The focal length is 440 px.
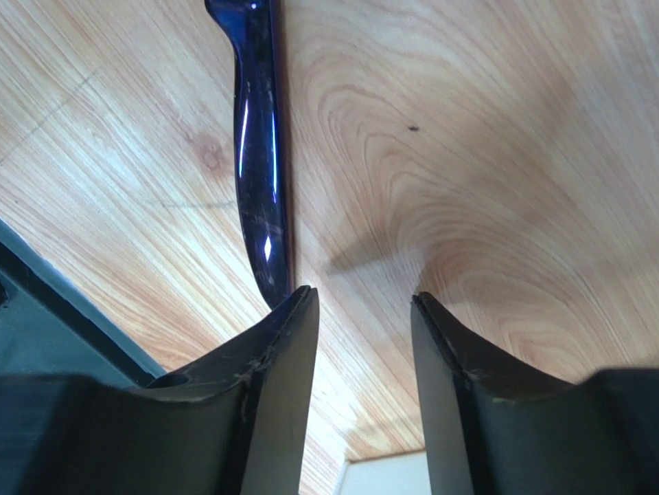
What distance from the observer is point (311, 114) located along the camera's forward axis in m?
0.127

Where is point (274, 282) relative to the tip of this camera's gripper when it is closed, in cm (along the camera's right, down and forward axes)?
(-3.1, -0.4, 1.3)

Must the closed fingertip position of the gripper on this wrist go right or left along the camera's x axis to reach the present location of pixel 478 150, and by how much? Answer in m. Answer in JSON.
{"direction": "right", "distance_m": 0.029}

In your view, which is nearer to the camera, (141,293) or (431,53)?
(431,53)

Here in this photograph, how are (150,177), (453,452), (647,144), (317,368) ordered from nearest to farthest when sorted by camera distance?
(453,452), (647,144), (150,177), (317,368)

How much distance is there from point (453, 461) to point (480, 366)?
0.017 m

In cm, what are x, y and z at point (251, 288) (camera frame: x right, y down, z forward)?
(-3.0, 1.6, 17.7)

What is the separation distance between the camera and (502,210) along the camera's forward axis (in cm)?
12.4

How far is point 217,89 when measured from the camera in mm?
133

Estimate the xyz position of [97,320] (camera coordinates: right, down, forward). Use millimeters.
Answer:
(-118, 37, 234)

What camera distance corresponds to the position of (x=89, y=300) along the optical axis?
0.218m

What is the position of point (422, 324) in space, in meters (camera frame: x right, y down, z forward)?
(0.025, 0.020, 0.116)

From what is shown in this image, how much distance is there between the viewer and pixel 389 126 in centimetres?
12.1

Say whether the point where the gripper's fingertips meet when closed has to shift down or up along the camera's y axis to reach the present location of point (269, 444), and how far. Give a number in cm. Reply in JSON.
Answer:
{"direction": "down", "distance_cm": 2.0}

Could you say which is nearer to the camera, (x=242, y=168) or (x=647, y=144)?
(x=647, y=144)

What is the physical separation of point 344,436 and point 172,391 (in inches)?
6.67

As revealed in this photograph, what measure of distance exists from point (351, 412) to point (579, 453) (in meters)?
0.177

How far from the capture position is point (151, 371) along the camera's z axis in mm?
247

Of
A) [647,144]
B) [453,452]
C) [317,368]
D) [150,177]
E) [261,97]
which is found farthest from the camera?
[317,368]

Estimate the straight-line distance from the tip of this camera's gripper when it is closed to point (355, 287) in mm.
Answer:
10

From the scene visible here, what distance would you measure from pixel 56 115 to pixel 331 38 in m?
0.105

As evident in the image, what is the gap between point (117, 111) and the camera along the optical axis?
149mm

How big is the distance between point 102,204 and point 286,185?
0.265ft

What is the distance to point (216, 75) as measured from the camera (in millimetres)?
130

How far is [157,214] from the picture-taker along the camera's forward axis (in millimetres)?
171

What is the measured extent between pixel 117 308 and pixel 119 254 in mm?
36

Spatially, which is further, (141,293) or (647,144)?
(141,293)
